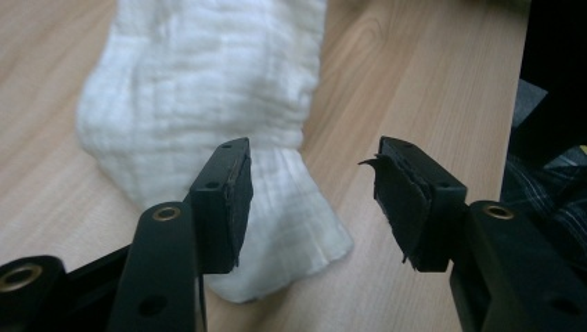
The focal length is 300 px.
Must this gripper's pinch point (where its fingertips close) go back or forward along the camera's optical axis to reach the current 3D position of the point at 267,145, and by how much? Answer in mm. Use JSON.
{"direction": "forward", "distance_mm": 20}

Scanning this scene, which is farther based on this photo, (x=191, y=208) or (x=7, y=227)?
(x=7, y=227)

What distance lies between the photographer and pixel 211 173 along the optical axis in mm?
81

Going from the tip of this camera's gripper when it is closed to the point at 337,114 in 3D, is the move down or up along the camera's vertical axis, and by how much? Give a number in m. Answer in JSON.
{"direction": "up", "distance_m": 0.038}

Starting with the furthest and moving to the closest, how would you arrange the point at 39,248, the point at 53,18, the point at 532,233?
the point at 53,18 > the point at 39,248 > the point at 532,233

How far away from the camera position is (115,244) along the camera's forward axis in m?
0.122

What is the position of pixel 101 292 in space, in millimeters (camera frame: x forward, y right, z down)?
(62, -40, 26)

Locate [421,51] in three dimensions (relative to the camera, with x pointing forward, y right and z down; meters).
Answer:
(0.219, 0.094, -0.084)

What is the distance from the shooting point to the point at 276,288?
0.126 m

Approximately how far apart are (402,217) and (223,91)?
0.273 ft

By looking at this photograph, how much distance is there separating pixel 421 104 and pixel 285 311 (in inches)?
5.90

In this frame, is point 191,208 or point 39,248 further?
point 39,248

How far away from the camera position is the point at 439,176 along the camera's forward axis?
7.8cm

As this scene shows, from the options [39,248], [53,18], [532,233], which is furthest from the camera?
[53,18]

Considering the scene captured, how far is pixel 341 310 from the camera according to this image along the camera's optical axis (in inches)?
5.05

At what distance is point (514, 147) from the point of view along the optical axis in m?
0.410

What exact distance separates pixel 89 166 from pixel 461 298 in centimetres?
14.8

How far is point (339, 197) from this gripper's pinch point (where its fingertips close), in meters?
0.042

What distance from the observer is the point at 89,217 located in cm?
12.4

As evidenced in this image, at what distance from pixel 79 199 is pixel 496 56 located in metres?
0.295

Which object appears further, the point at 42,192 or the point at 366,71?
the point at 366,71

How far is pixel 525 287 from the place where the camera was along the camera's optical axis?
5.1 cm

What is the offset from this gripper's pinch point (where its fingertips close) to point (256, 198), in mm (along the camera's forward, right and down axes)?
(11, -25, 6)

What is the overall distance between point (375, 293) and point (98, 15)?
210 millimetres

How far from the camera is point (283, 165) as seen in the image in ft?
0.466

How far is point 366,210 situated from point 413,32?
155 mm

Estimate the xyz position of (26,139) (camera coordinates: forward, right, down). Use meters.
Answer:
(0.133, -0.119, -0.012)
